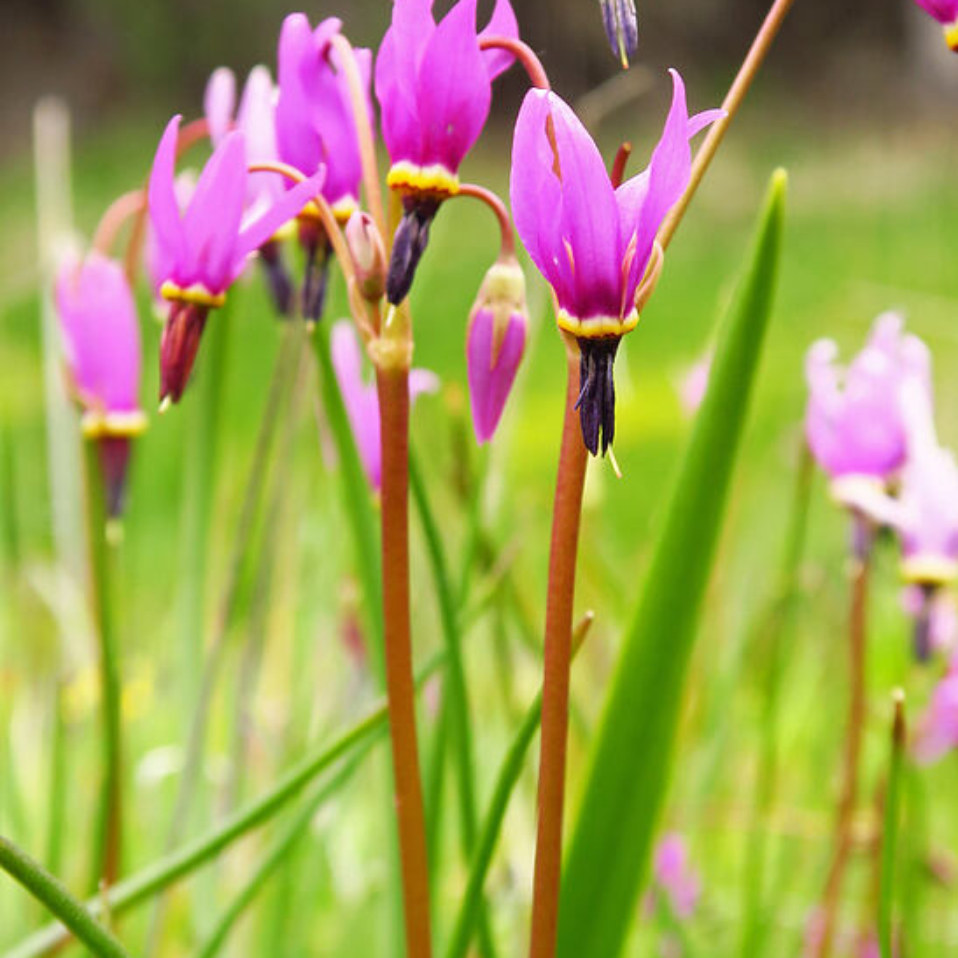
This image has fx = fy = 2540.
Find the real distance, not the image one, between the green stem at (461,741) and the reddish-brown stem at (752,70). 0.06 meters
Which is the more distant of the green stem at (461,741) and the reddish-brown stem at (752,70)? the green stem
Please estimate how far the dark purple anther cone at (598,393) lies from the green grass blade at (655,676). 0.03 meters
